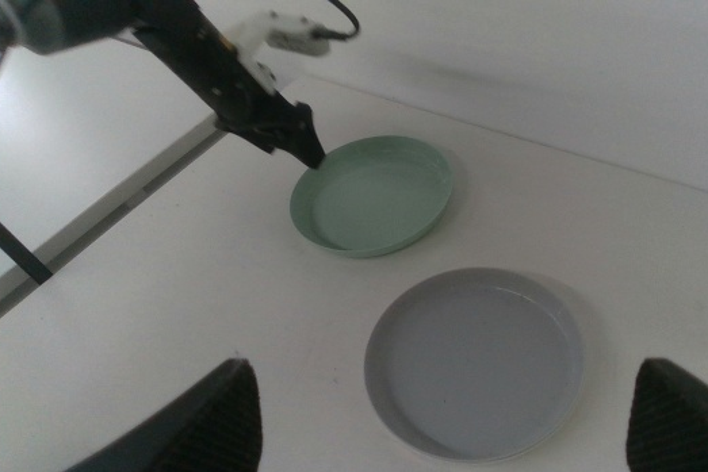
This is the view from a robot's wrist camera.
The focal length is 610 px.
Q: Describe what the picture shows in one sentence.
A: Two round, shallow dishes, one green and one grey, sit on a white surface, with a dark robot arm reaching in from the top left and two dark gripper fingers spread apart at the bottom.
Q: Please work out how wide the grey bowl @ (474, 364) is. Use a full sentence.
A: The breadth of the grey bowl @ (474, 364) is about 18.2 cm.
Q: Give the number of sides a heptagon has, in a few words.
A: Seven sides
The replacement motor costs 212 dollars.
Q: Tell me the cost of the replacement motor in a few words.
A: 212 dollars
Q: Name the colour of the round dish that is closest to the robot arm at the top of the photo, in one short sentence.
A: The dish is pale green.
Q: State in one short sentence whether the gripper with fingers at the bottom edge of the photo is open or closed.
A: The gripper is open.
